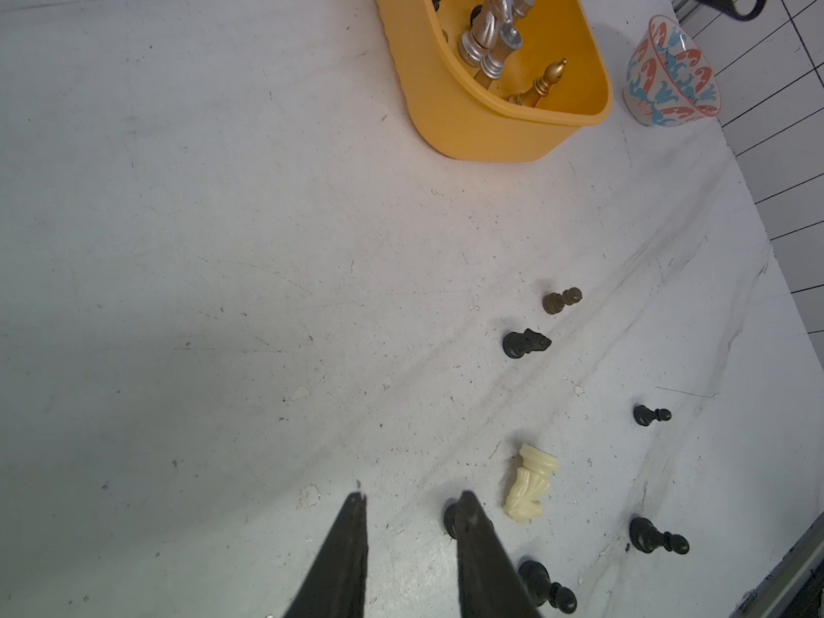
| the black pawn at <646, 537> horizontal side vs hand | right |
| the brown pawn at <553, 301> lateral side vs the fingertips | right |
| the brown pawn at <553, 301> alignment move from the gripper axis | right 4.5 inches; down 1.0 inches |
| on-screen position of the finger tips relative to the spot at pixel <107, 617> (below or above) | above |
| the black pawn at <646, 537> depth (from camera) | 9.6 inches |
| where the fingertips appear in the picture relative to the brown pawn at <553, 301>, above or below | below |
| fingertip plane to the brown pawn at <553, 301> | 6.9 inches |
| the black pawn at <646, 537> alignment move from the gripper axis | right 6.6 inches; down 6.1 inches |
